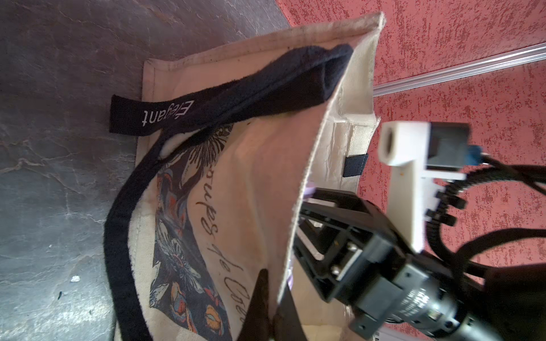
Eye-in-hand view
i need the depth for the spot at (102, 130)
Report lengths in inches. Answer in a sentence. Seen from the camera, the spot at (102, 130) lies at a depth of 8.0 inches.
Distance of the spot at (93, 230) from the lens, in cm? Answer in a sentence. The range from the camera to the spot at (93, 230) is 19.6 centimeters.
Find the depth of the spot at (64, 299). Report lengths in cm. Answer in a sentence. The distance from the camera to the spot at (64, 299) is 17.8 centimeters.
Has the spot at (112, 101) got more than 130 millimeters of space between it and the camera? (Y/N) Y
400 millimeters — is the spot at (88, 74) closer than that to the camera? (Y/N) Y
